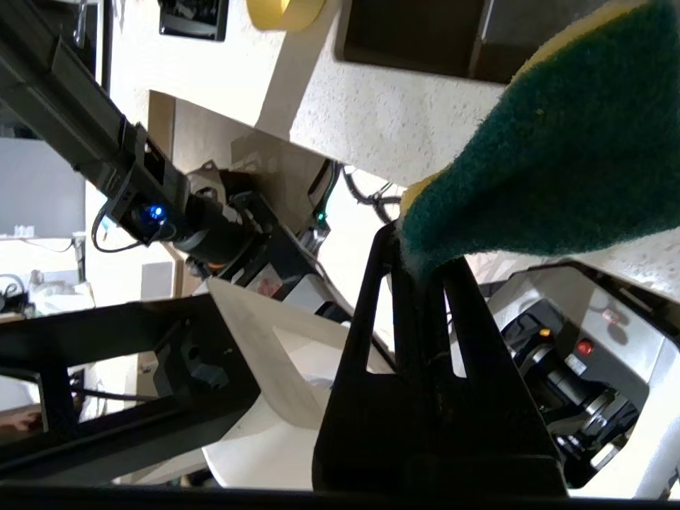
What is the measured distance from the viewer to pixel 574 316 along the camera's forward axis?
0.906 metres

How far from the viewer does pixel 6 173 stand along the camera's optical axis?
5.163 ft

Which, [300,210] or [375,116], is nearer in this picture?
[375,116]

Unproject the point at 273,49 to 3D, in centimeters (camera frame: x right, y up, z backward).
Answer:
(-8.6, 26.4, -59.3)

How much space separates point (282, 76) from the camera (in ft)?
1.895

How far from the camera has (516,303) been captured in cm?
102.1

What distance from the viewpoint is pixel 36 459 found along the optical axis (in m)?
0.216

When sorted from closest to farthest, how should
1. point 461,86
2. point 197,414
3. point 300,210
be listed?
point 197,414
point 461,86
point 300,210

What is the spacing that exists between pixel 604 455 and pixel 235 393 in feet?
3.082

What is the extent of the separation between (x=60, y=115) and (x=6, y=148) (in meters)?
1.402

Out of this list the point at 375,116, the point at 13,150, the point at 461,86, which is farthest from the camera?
the point at 13,150

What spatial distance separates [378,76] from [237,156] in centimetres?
233.6

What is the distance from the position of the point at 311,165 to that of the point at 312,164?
0.016m

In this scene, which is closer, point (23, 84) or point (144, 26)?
point (23, 84)

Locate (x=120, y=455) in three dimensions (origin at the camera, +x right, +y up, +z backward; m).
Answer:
(-0.111, -0.102, -0.237)

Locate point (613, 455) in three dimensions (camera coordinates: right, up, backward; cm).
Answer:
(55.8, -40.9, -89.0)

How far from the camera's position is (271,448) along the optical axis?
272mm

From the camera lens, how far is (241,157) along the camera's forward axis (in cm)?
262.1

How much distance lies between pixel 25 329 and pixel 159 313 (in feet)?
0.232

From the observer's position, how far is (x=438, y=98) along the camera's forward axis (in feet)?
1.242

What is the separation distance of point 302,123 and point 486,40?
0.876ft

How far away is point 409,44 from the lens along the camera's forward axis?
21.60 inches

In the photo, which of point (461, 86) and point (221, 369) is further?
point (461, 86)
